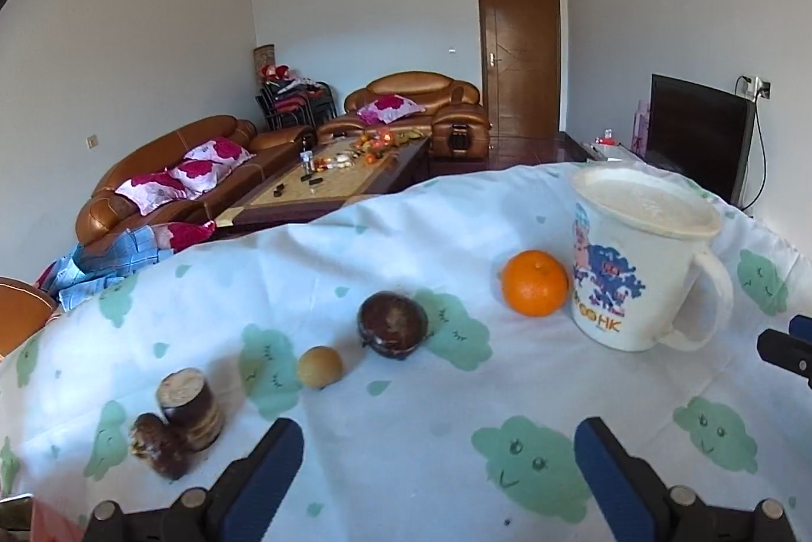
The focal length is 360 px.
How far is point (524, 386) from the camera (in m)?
0.198
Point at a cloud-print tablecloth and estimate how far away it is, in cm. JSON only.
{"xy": [424, 537], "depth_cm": 13.7}
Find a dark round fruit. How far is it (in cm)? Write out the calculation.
Pixel: (392, 325)
Edges: (359, 308), (423, 340)
Size in the image = sqrt((423 - 359)^2 + (340 - 308)^2) = 72 px
Physical size: about 4.3 cm
Distance from the camera = focal length * physical size / size in the image = 360 * 4.3 / 72 = 21.5 cm
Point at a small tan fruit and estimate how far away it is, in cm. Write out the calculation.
Pixel: (318, 366)
Edges: (310, 349), (328, 385)
Size in the image = sqrt((328 - 310)^2 + (385 - 349)^2) = 40 px
Physical size: about 2.3 cm
Distance from the camera = focal length * physical size / size in the image = 360 * 2.3 / 40 = 20.7 cm
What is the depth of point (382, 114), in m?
2.791
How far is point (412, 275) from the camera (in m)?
0.245
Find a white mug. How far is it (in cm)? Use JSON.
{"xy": [642, 261], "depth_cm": 16.4}
